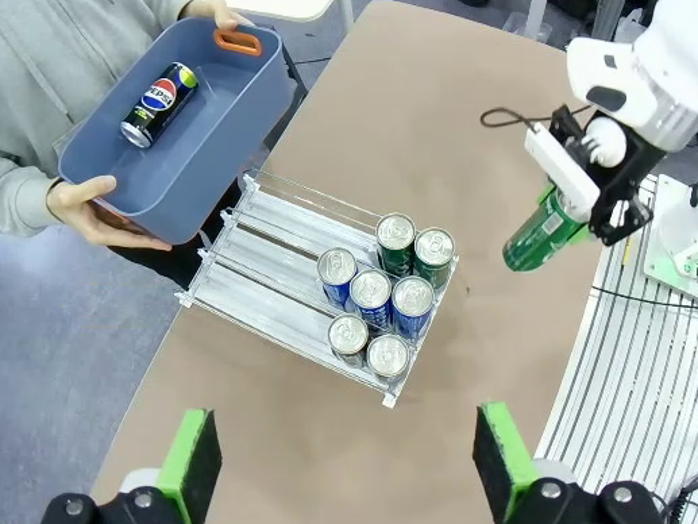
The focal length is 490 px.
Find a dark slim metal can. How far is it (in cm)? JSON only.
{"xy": [394, 232], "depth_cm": 62.0}
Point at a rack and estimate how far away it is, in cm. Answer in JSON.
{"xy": [257, 280], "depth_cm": 76.5}
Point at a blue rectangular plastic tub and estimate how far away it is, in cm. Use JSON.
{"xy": [230, 138], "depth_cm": 55.7}
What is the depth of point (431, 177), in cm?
80.4
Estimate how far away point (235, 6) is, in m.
1.030
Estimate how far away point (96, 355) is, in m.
1.690
